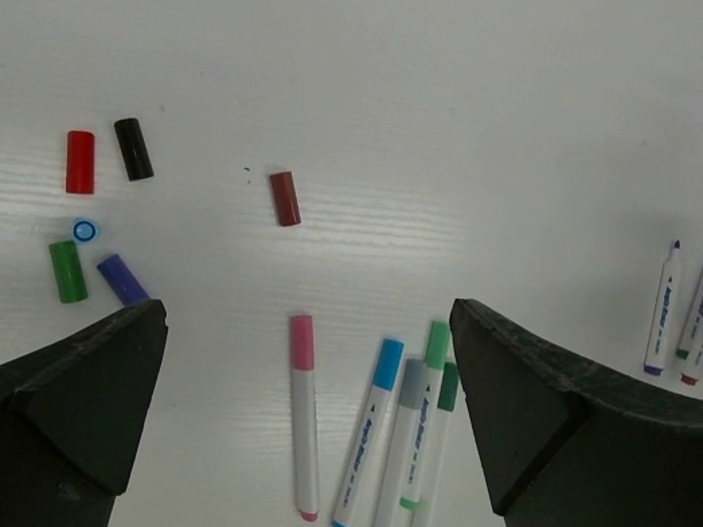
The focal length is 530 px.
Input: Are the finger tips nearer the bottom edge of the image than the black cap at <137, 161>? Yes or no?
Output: Yes.
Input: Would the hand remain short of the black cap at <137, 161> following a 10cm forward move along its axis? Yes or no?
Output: Yes.
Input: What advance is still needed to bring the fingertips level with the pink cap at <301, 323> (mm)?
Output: 77
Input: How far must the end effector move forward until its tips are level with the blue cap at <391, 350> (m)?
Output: 0.077
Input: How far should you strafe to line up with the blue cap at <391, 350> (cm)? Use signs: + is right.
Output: +4.6
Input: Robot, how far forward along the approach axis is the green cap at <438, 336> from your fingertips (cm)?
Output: 9.0
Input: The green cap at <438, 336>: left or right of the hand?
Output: right
